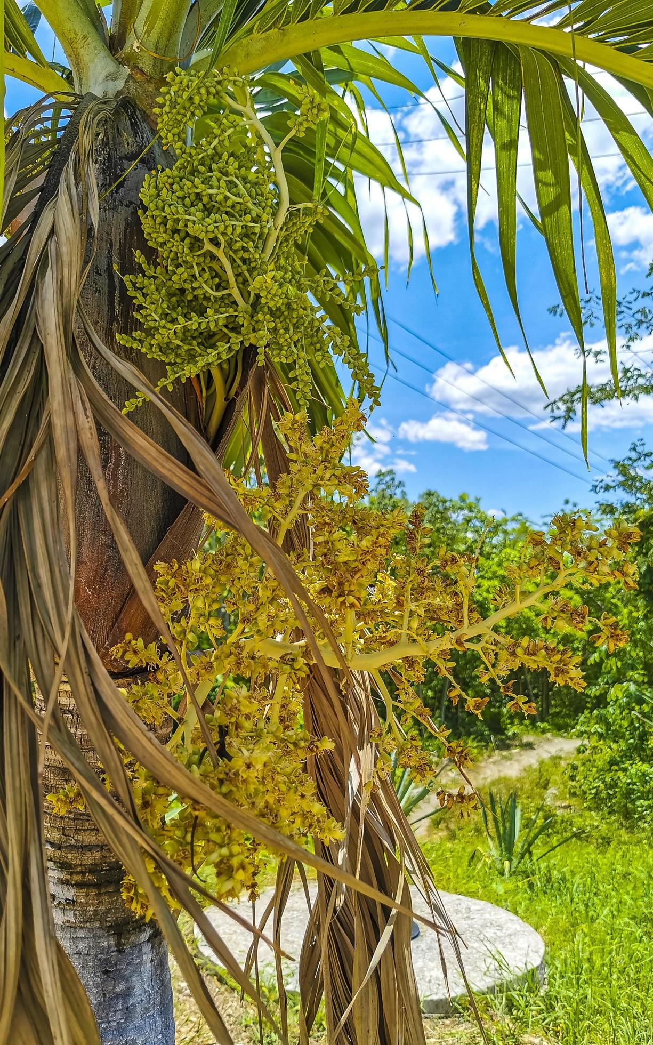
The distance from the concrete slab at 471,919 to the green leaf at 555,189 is 11 feet.
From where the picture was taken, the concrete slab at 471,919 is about 12 feet away.
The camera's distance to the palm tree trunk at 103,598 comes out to 4 feet.
